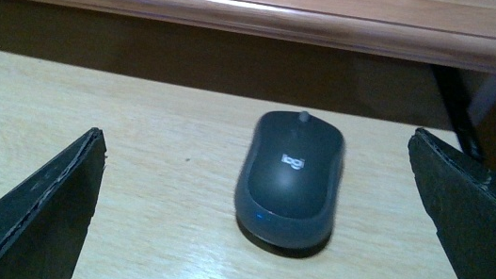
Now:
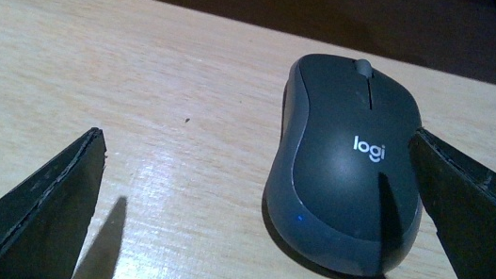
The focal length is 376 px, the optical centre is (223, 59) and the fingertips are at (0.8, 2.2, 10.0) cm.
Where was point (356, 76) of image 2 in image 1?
[294, 121]
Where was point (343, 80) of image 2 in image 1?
[284, 124]
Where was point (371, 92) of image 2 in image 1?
[301, 129]
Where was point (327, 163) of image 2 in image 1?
[266, 172]
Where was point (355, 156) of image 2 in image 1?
[284, 167]
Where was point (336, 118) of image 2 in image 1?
[275, 146]
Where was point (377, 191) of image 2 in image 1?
[298, 187]
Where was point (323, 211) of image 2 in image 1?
[264, 202]
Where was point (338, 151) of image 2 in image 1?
[273, 164]
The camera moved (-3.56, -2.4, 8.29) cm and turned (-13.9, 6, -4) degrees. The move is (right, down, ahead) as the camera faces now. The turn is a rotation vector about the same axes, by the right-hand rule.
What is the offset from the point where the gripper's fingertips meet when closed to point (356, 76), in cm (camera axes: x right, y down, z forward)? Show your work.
Same point in image 1: (294, 121)
Lens distortion: small
Corrected for the turn = (294, 121) rotated by (13.9, -6, 4) degrees = (252, 32)
Parallax in x = 252 - 356 = -104 px
Pixels from centre = 252 - 223 = 29 px
Depth = (focal length * move right - pixels from centre * move ahead) / parallax = (376 * (-3.56) - 29 * 8.29) / (-104) = (-1338.56 - 240.41) / (-104) = -1578.97 / (-104) = 15.2 cm
Right of the camera = (x - centre x) * depth / focal length = (356 - 223) * 15.2 / 376 = 5.4 cm
Down from the camera = (y - centre y) * depth / focal length = (76 - 59) * 15.2 / 376 = 0.7 cm
Offset = (right, down, depth) - fingertips = (5.4, 0.7, 15.2) - (0.8, 2.2, 10.0) = (4.6, -1.5, 5.2) cm
Between the fingers? no
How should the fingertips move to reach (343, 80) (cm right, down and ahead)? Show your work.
Same point in image 1: (284, 124)
Lens distortion: small
Corrected for the turn = (284, 124) rotated by (13.9, -6, 4) degrees = (242, 35)
Parallax in x = 242 - 343 = -101 px
Pixels from centre = 242 - 223 = 19 px
Depth = (focal length * move right - pixels from centre * move ahead) / parallax = (376 * (-3.56) - 19 * 8.29) / (-101) = (-1338.56 - 157.51) / (-101) = -1496.07 / (-101) = 14.8 cm
Right of the camera = (x - centre x) * depth / focal length = (343 - 223) * 14.8 / 376 = 4.7 cm
Down from the camera = (y - centre y) * depth / focal length = (80 - 59) * 14.8 / 376 = 0.8 cm
Offset = (right, down, depth) - fingertips = (4.7, 0.8, 14.8) - (0.8, 2.2, 10.0) = (3.9, -1.4, 4.8) cm
Between the fingers? no
